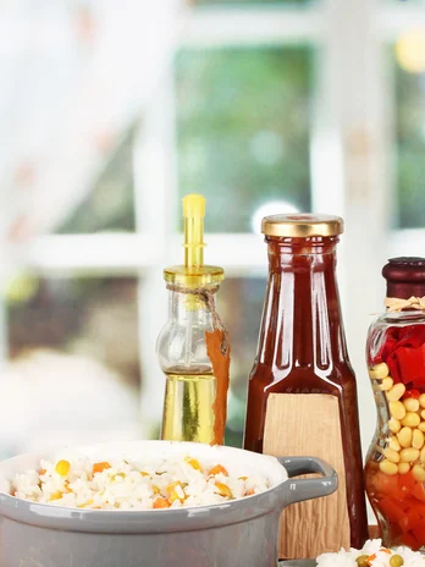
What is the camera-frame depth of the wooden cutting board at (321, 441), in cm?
141.9
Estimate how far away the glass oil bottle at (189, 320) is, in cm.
142.5
